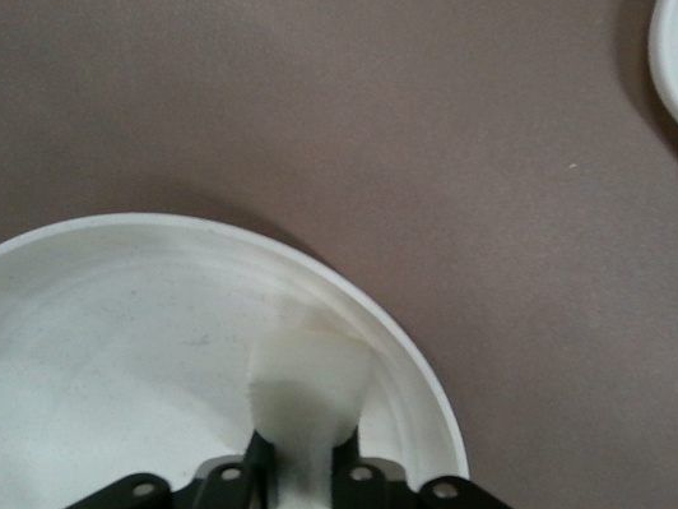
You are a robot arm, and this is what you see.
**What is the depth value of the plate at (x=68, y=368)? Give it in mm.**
168 millimeters

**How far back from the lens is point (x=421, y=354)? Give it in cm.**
17.0 centimeters

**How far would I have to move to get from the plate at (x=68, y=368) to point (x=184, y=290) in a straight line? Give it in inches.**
2.0 inches

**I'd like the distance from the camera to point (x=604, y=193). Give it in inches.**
6.2 inches

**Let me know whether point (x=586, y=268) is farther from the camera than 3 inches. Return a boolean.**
True

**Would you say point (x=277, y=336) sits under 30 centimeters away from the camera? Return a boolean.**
True

